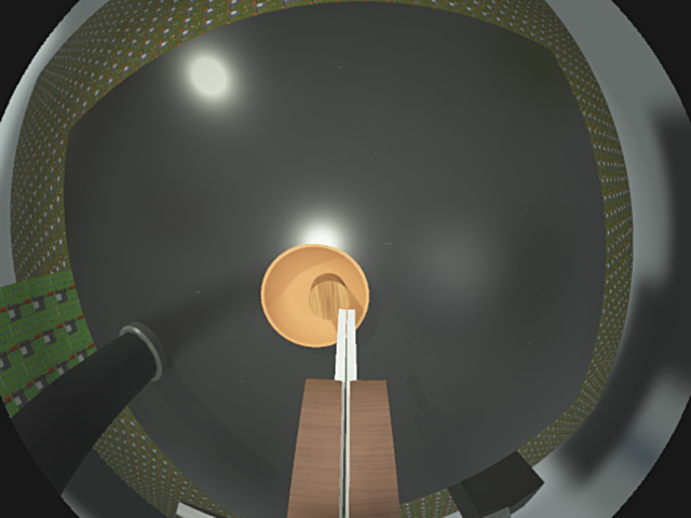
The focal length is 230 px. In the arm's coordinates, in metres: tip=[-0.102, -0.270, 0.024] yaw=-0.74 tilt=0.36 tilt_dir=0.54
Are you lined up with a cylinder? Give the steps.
Cylinder: at (328, 296)
Going straight down, the gripper lands at: (338, 289)
Offset right in the picture ≈ -0.008 m
Offset up in the picture ≈ -0.006 m
Picture right, in the arm's axes = (cos(yaw), sin(yaw)) = (cos(-0.74), sin(-0.74)) = (0.738, -0.674)
Picture up, in the arm's axes = (-sin(yaw), cos(yaw)) = (0.674, 0.738)
Move = offset right × picture right + offset up × picture up = -0.008 × (0.738, -0.674) + (-0.006) × (0.674, 0.738) = (-0.010, 0.001) m
Goal = tip + move = (-0.102, -0.270) + (-0.010, 0.001) = (-0.112, -0.269) m
Distance to move = √((-0.010)² + 0.001²) = 0.010 m
Lined up (within 0.02 m)? 0.010 < 0.02, so yes
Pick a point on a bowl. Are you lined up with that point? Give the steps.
Bowl: at (295, 288)
Going straight down, the gripper lands at: (338, 289)
Offset right in the picture ≈ -0.043 m
Offset up in the picture ≈ -0.009 m
Picture right, in the arm's axes = (cos(yaw), sin(yaw)) = (cos(-0.74), sin(-0.74)) = (0.738, -0.674)
Picture up, in the arm's axes = (-sin(yaw), cos(yaw)) = (0.674, 0.738)
Move = offset right × picture right + offset up × picture up = -0.043 × (0.738, -0.674) + (-0.009) × (0.674, 0.738) = (-0.038, 0.022) m
Goal = tip + move = (-0.102, -0.270) + (-0.038, 0.022) = (-0.140, -0.248) m
Distance to move = √((-0.038)² + 0.022²) = 0.044 m
Lined up (within 0.02 m)? 0.044 ≥ 0.02, so no
